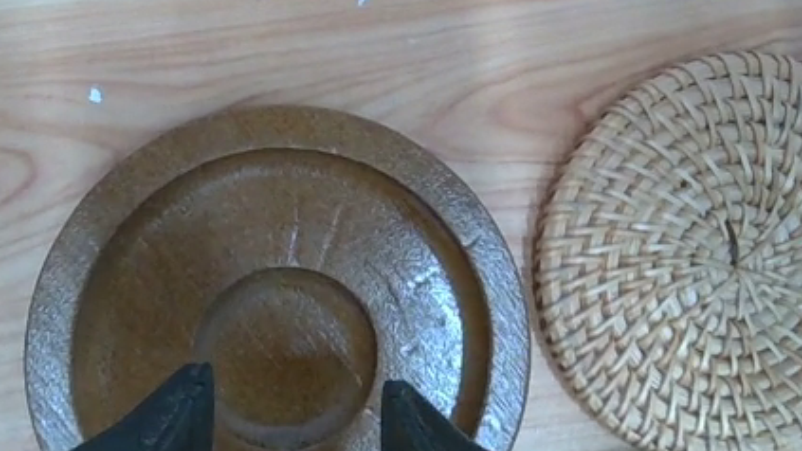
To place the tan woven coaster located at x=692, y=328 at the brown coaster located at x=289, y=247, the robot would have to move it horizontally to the left in the image.
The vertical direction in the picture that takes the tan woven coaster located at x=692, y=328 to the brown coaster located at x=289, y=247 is up.
